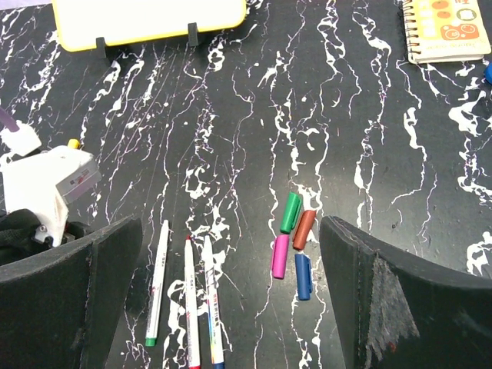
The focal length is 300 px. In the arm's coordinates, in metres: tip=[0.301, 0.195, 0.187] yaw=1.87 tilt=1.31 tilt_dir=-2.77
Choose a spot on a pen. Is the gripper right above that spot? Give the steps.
Pen: at (157, 280)
Spot straight below the gripper: (278, 271)
Gap right in the picture ~ -0.127 m
Gap up in the picture ~ -0.005 m
Picture right, in the arm's axes = (cos(yaw), sin(yaw)) = (cos(1.87), sin(1.87)) = (-0.295, 0.956)
Picture up, in the arm's axes = (-sin(yaw), cos(yaw)) = (-0.956, -0.295)
Move = gap right * picture right + gap up * picture up = -0.127 * (-0.295, 0.956) + (-0.005) * (-0.956, -0.295) = (0.042, -0.120) m
Goal = tip + move = (0.301, 0.195) + (0.042, -0.120) = (0.343, 0.075) m
Distance to move = sqrt(0.042**2 + (-0.120)**2) = 0.127 m
Lined up (within 0.02 m)? 0.127 >= 0.02, so no
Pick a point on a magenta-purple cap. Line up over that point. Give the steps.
Magenta-purple cap: at (280, 246)
Spot straight below the gripper: (278, 271)
Gap right in the picture ~ 0.004 m
Gap up in the picture ~ 0.024 m
Picture right, in the arm's axes = (cos(yaw), sin(yaw)) = (cos(1.87), sin(1.87)) = (-0.295, 0.956)
Picture up, in the arm's axes = (-sin(yaw), cos(yaw)) = (-0.956, -0.295)
Move = gap right * picture right + gap up * picture up = 0.004 * (-0.295, 0.956) + 0.024 * (-0.956, -0.295) = (-0.024, -0.003) m
Goal = tip + move = (0.301, 0.195) + (-0.024, -0.003) = (0.277, 0.192) m
Distance to move = sqrt((-0.024)**2 + (-0.003)**2) = 0.024 m
Lined up to begin with (within 0.02 m)? 0.024 >= 0.02, so no
